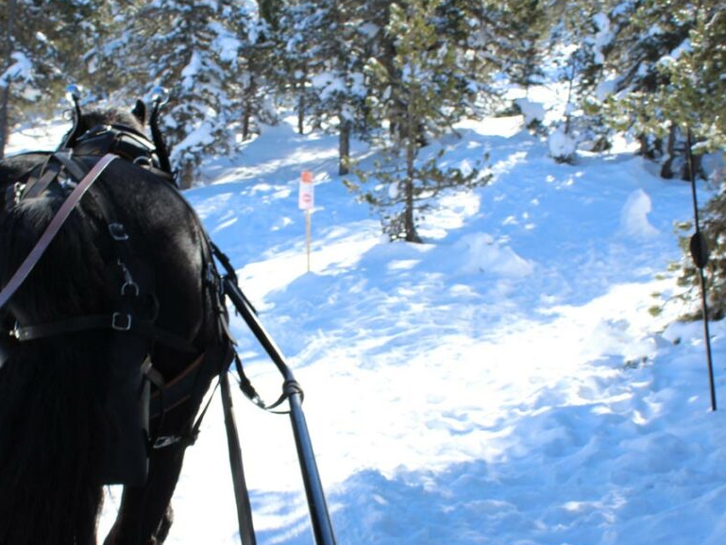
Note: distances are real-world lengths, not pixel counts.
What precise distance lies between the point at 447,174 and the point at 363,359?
6301 mm

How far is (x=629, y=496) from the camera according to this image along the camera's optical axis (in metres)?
4.43

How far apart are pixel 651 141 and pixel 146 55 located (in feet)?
52.5

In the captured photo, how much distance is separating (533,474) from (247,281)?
786 centimetres

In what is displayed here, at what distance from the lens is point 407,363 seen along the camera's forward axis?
7686 millimetres

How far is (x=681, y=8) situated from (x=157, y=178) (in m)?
6.31

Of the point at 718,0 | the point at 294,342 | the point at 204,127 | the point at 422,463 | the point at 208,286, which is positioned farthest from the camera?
the point at 204,127

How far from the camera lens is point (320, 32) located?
23.0 metres

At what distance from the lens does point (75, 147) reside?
9.93 feet

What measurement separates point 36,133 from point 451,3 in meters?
23.3

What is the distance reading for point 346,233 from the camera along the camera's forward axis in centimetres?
1630

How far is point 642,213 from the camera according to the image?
1538 cm

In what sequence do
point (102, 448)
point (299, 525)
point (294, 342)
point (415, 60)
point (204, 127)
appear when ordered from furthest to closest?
point (204, 127), point (415, 60), point (294, 342), point (299, 525), point (102, 448)

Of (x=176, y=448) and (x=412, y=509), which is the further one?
(x=412, y=509)

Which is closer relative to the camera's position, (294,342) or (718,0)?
(718,0)

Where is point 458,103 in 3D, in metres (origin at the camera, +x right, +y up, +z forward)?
(1.76, 3.14, 13.87)

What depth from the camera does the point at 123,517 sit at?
2631mm

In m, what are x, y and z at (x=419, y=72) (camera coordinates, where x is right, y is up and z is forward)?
(0.97, 3.46, 12.90)

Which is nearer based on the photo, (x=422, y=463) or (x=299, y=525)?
(x=299, y=525)

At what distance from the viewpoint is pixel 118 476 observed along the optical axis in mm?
2042

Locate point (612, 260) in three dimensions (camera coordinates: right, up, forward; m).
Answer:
(4.33, 0.21, 13.02)

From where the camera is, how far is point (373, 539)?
13.3ft

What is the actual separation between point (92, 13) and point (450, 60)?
1874 centimetres
